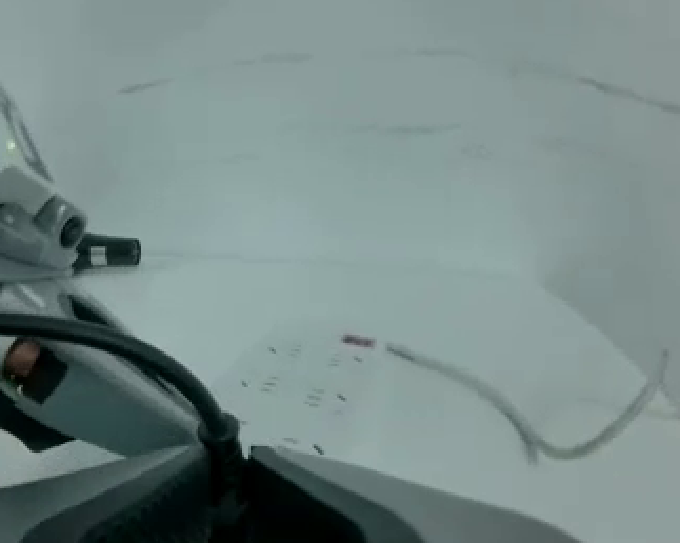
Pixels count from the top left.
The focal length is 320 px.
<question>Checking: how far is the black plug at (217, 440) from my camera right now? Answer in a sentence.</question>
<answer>That's 9.0cm.</answer>
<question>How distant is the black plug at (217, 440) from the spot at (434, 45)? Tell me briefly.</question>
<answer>Approximately 52.6cm.</answer>
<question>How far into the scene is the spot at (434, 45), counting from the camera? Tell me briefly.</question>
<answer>Maybe 41.6cm.</answer>
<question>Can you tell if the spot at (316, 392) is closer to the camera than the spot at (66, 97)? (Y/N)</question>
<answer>Y</answer>
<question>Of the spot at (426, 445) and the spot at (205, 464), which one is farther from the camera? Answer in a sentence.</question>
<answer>It would be the spot at (426, 445).</answer>
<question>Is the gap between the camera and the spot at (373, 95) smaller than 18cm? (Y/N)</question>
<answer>N</answer>
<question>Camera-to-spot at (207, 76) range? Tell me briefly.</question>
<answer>Roughly 42.4cm from the viewpoint.</answer>
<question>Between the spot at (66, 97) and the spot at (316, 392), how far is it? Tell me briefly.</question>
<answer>Just about 68.1cm.</answer>
